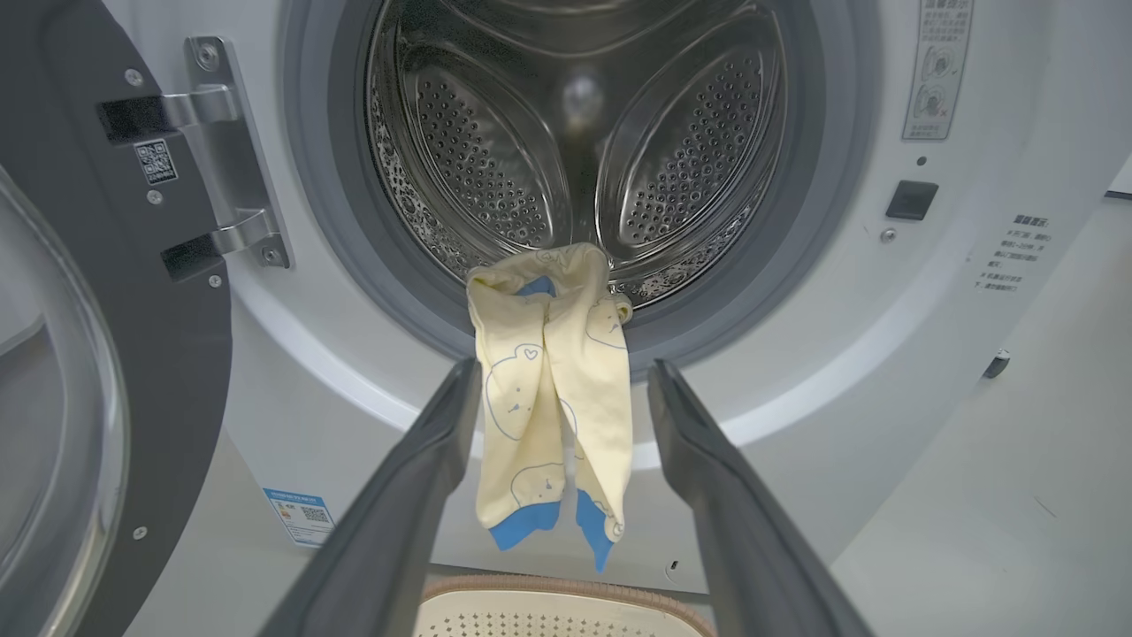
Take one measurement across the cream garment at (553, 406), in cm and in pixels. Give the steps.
Real span: about 22.2 cm
Edge pixels: (547, 250), (558, 513)
Span in the image = sqrt((558 - 547)^2 + (513 - 250)^2) = 263 px
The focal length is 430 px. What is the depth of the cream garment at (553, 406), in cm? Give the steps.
Distance from the camera = focal length * real span / span in the image = 430 * 22.2 / 263 = 36.3 cm
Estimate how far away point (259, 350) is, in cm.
31.6
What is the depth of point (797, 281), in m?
0.28
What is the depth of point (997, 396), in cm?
82.8
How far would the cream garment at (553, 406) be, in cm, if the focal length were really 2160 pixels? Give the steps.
Distance from the camera = focal length * real span / span in the image = 2160 * 22.2 / 263 = 182.3 cm
